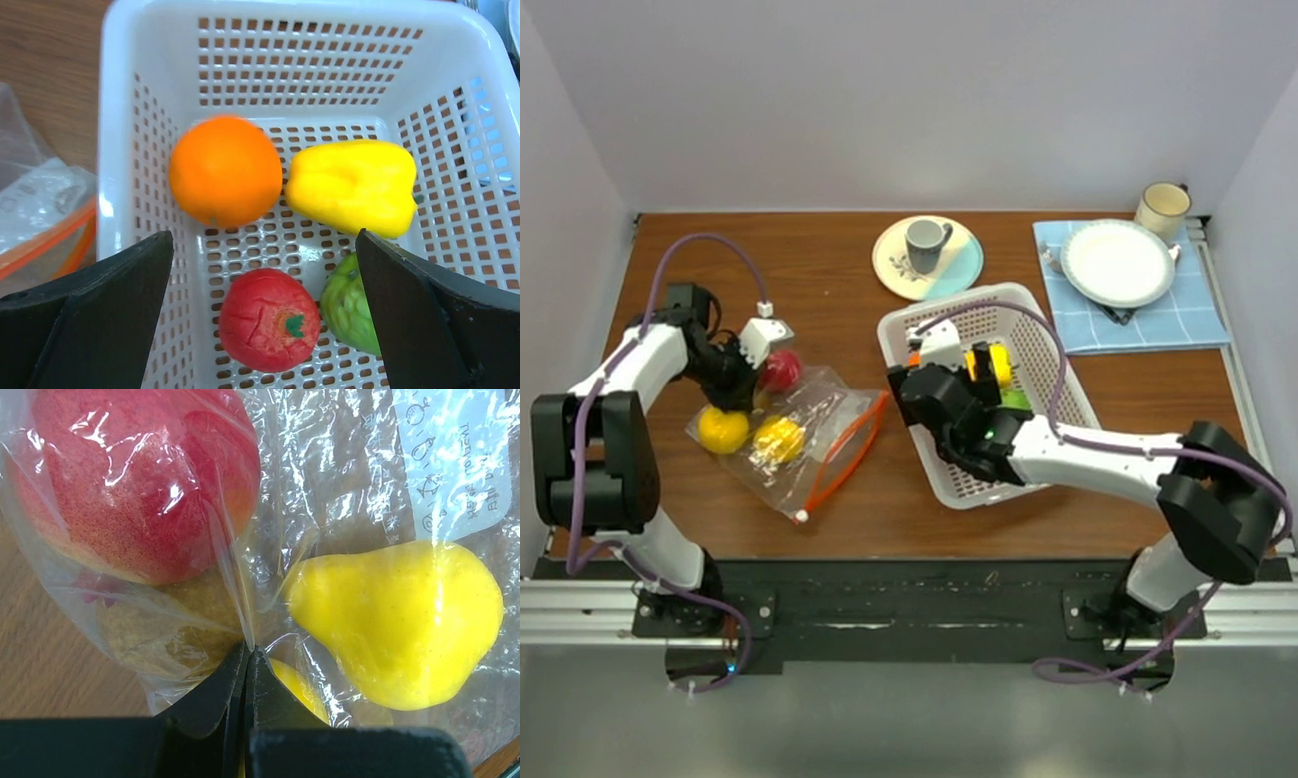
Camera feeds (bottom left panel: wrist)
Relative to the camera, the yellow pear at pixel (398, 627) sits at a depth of 13.6 cm.
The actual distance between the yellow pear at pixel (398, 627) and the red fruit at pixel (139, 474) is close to 10.8 cm.
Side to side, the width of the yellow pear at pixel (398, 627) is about 8.0 cm.
